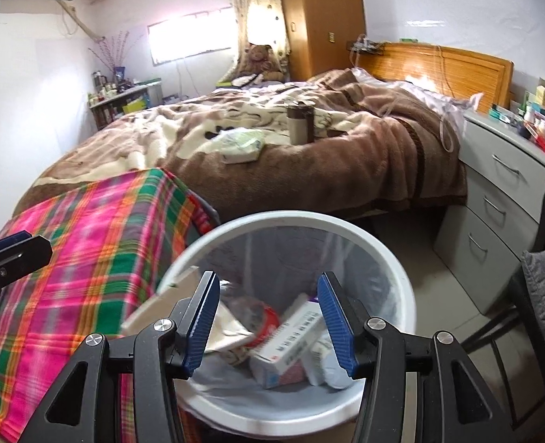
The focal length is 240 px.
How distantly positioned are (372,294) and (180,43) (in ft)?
9.268

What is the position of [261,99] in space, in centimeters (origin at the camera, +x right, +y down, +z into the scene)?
(-5.4, -64.6, 118.2)

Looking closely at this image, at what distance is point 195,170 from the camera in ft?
1.933

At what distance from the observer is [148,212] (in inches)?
13.72

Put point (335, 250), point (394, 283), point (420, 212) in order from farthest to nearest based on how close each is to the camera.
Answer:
point (420, 212) > point (335, 250) > point (394, 283)

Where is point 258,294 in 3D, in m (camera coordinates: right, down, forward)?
(-0.019, 0.103, 0.333)

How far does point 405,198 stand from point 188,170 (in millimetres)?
617

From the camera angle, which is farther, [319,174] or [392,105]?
[392,105]

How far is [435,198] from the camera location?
0.664m

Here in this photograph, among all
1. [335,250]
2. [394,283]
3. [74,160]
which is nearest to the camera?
[394,283]

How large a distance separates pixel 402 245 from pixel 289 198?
59.7 centimetres

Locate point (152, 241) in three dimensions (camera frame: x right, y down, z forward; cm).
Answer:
(-16.8, 2.8, 31.3)

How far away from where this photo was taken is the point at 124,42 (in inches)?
68.20

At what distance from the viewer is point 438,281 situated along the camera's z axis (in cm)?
73.2

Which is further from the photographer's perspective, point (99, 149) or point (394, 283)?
point (99, 149)

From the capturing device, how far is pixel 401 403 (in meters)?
0.042

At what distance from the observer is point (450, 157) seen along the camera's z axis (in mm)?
597

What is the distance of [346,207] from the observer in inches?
24.99

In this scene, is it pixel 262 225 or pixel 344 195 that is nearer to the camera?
pixel 262 225

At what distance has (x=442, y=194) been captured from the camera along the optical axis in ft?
2.142

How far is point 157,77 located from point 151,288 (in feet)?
8.919

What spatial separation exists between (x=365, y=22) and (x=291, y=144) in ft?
5.889

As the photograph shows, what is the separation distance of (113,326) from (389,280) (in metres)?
0.274
